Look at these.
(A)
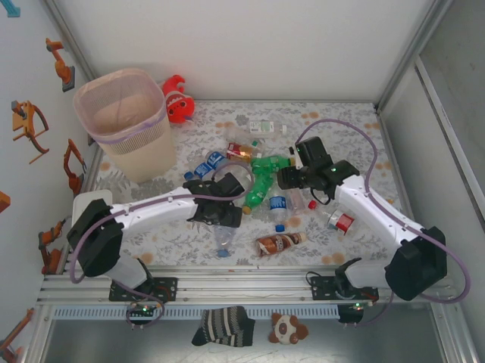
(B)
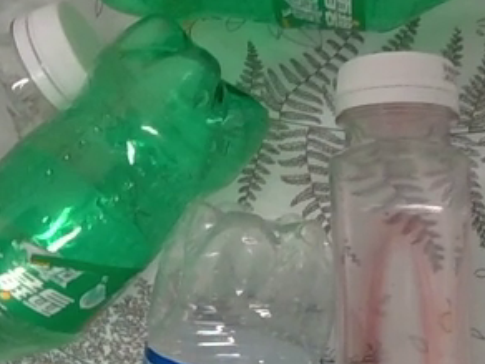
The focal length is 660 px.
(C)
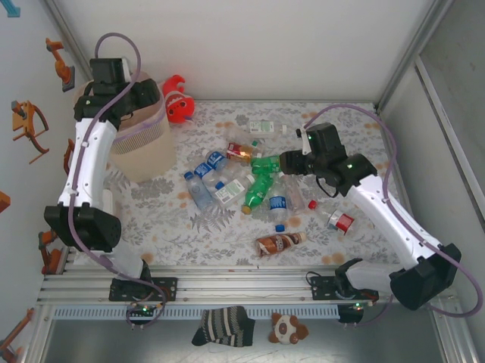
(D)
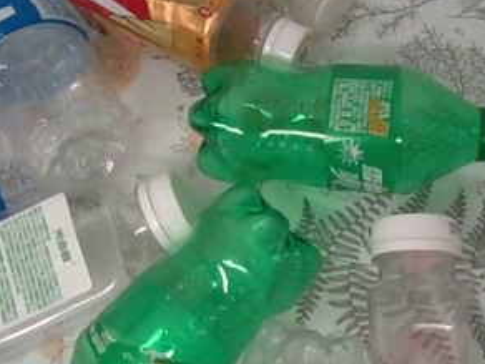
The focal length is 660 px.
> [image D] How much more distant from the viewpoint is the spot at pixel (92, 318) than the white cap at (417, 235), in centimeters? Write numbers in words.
Seven centimetres.
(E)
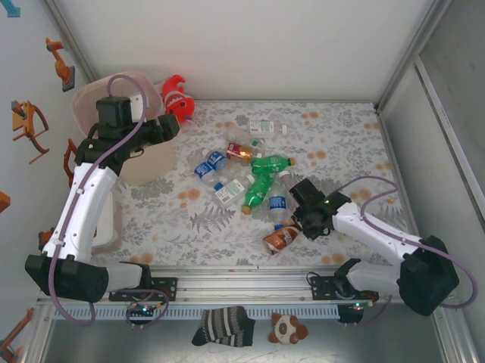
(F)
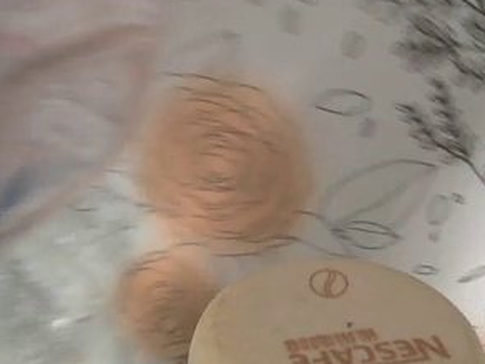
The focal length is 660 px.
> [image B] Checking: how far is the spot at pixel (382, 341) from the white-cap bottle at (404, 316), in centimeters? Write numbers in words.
One centimetre.
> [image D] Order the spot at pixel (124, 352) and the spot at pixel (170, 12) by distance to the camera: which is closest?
The spot at pixel (124, 352).
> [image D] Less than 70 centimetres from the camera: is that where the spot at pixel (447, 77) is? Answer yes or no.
Yes.
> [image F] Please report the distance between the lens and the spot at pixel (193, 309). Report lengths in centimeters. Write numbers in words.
Sixteen centimetres.
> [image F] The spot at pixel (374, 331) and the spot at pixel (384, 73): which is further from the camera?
The spot at pixel (384, 73).
